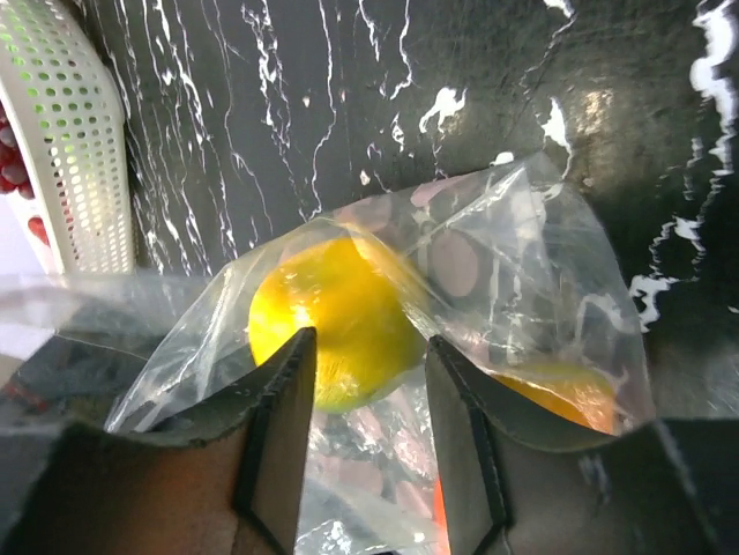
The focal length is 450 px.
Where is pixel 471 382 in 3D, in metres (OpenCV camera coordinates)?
(0.022, 0.022, 0.100)

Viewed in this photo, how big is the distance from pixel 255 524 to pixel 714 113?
0.131 meters

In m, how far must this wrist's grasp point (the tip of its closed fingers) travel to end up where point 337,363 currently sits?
0.018

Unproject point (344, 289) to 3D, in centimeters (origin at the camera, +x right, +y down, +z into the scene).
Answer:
(-1.1, 0.3, 16.3)

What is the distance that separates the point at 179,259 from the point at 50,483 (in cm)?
44.5

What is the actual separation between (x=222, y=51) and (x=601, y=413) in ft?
0.844

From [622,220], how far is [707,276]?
0.026 m

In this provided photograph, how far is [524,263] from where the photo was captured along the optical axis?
15.8cm

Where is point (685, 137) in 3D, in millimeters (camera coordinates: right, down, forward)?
(77, -36, 111)

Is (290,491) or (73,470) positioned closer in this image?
(73,470)

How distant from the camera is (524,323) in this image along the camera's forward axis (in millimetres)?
167

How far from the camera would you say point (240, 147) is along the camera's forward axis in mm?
275

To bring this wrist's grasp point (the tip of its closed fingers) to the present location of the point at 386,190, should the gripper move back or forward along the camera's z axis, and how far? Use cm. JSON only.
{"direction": "forward", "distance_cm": 4.6}

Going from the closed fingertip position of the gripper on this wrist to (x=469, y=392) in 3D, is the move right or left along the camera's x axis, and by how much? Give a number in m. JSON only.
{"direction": "right", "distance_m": 0.022}

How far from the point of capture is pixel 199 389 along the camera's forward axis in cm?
25.5

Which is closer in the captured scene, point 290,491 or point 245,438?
point 245,438

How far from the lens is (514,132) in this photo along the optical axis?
143 mm

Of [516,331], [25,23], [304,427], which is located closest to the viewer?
[304,427]

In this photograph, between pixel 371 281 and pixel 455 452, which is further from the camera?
pixel 371 281

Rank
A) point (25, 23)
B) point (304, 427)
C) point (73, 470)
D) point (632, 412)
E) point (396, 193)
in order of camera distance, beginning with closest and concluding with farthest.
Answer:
point (73, 470)
point (304, 427)
point (632, 412)
point (396, 193)
point (25, 23)

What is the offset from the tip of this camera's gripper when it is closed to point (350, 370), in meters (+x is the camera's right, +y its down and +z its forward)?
(-0.007, 0.012, 0.012)

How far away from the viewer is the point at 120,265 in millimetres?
543

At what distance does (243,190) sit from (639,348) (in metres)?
0.241

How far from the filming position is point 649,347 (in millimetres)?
136

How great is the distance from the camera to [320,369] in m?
0.160

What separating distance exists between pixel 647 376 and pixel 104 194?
0.477 m

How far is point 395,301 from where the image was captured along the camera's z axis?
0.169 metres
